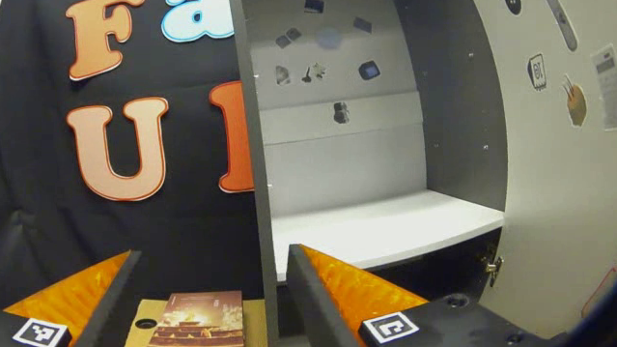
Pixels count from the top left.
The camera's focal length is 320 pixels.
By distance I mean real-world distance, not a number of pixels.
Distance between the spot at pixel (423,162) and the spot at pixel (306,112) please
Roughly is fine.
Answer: 0.29 metres
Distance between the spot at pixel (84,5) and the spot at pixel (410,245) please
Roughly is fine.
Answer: 1.10 metres
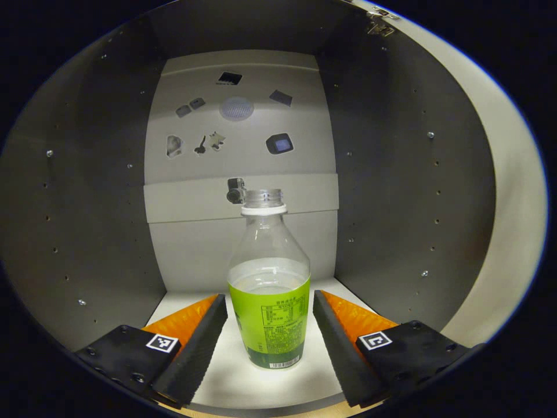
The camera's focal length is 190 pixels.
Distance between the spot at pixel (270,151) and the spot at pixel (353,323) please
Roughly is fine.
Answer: 0.29 metres
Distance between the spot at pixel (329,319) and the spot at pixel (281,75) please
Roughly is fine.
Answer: 0.45 metres
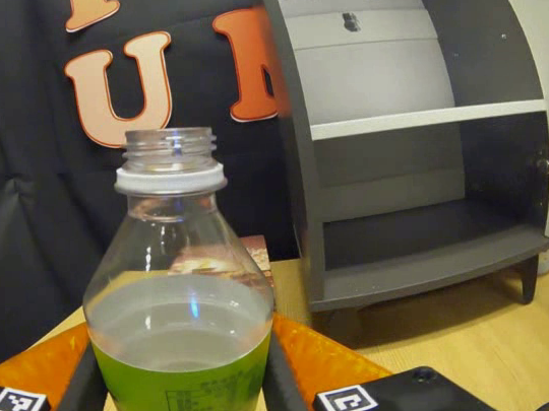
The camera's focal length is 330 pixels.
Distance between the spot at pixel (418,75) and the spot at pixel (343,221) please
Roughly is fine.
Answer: 0.35 metres
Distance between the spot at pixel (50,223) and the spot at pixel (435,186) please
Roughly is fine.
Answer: 0.96 metres
